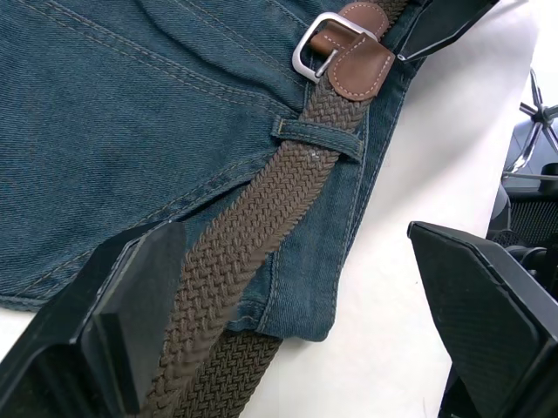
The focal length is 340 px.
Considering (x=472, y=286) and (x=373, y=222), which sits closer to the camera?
(x=472, y=286)

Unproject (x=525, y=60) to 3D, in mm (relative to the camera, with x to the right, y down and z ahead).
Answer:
(214, -127, 293)

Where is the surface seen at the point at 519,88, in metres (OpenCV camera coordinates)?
(0.204, -0.101, 0.285)

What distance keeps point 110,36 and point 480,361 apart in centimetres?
20.8

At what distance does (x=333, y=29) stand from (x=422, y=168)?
0.362ft

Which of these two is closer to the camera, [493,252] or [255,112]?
[493,252]

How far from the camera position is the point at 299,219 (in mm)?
166

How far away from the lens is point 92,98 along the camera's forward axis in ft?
0.56

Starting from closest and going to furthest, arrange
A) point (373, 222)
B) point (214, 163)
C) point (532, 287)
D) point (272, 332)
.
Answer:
point (532, 287) < point (272, 332) < point (214, 163) < point (373, 222)

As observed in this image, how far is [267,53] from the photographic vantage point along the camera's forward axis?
0.661 ft

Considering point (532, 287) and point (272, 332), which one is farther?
point (272, 332)

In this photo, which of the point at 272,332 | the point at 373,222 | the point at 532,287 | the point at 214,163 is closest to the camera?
the point at 532,287

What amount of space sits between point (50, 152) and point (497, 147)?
30.0 centimetres

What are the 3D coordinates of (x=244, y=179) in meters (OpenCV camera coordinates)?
(-0.016, -0.014, 0.175)

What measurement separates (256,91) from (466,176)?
167 mm

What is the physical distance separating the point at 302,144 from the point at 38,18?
14.5cm

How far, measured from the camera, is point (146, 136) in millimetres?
176

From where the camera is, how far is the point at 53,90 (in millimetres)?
168

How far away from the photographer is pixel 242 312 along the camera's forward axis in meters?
0.15

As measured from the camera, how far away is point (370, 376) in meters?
0.20

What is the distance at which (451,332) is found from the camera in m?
0.08

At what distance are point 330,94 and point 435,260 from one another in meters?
0.12

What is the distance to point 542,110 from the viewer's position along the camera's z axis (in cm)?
118.6
